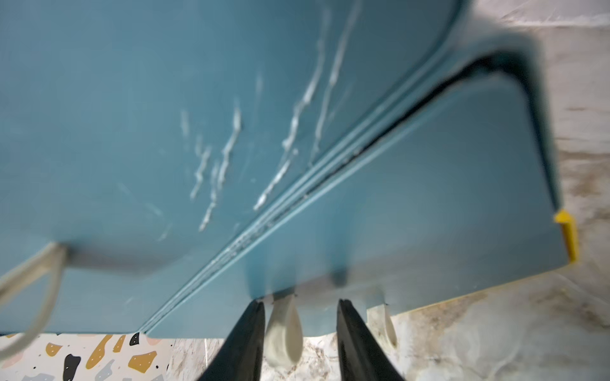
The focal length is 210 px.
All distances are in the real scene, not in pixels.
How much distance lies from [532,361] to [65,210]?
7.60 inches

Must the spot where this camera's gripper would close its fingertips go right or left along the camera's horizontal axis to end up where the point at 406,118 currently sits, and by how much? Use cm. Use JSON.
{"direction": "right", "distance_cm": 2.0}

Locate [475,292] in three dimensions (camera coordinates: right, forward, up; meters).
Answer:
(0.108, 0.132, -0.060)

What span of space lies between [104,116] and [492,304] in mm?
186

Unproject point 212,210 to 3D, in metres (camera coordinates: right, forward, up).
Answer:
(-0.021, 0.050, -0.005)

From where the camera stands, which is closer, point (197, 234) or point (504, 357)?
point (197, 234)

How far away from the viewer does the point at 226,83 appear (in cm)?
3.4

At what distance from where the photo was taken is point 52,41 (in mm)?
30

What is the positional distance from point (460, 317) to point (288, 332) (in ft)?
0.379

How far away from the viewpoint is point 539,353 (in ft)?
0.349

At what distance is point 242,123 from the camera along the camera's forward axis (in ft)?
0.123

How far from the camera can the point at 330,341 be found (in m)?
0.199

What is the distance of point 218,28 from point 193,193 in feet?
0.094

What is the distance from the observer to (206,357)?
37.3cm

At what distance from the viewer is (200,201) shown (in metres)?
0.047

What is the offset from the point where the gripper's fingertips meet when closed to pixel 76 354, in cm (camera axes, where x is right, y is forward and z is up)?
(-49.5, 37.4, -28.9)

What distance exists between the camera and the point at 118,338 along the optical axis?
51.8 cm

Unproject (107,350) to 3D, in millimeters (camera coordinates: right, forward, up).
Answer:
(-453, 499, -353)

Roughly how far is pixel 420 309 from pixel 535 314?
2.28 inches

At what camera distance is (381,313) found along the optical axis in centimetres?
12.9

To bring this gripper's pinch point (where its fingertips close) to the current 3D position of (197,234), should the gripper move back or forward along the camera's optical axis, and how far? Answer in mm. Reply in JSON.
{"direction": "back", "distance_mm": 38}

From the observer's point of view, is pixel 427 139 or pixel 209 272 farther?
pixel 209 272

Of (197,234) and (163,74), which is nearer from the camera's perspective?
(163,74)

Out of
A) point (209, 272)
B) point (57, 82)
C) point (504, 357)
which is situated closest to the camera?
point (57, 82)

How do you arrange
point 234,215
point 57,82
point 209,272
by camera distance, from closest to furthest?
point 57,82 → point 234,215 → point 209,272

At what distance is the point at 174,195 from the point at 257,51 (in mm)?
31

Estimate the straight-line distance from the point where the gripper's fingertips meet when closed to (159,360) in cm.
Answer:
68.2
